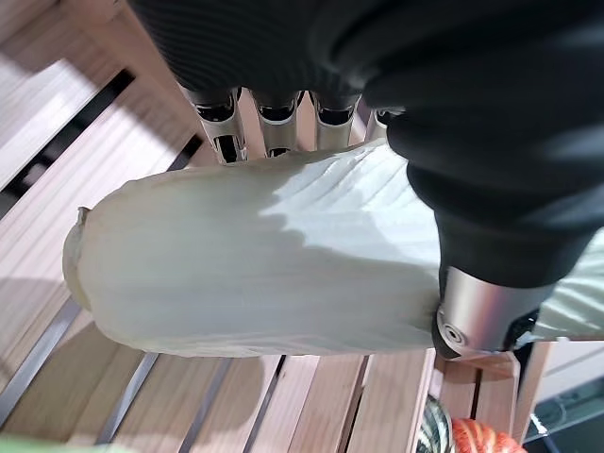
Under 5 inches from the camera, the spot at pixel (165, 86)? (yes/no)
no

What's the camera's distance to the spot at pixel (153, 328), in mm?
111 millimetres

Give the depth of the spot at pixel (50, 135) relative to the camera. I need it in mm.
229 millimetres

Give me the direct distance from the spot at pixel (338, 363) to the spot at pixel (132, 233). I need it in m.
0.353 metres

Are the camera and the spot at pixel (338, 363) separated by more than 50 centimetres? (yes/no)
no

